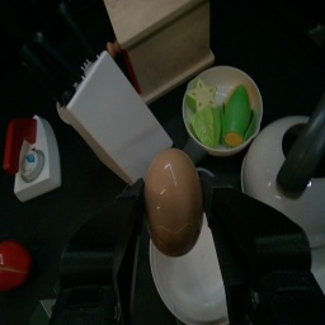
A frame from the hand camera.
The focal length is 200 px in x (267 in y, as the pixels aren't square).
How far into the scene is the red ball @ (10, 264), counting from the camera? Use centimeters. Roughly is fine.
About 27 centimeters from the camera.

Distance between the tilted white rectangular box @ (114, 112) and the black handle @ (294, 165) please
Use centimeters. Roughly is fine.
About 19 centimeters.

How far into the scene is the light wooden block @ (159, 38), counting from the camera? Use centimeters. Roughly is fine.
Roughly 28 centimeters from the viewpoint.

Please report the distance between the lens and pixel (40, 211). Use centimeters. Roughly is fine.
Looks like 34 centimeters.

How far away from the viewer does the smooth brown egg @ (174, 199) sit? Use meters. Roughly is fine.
It's roughly 0.11 meters from the lens.

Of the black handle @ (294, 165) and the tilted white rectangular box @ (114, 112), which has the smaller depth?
That's the black handle.

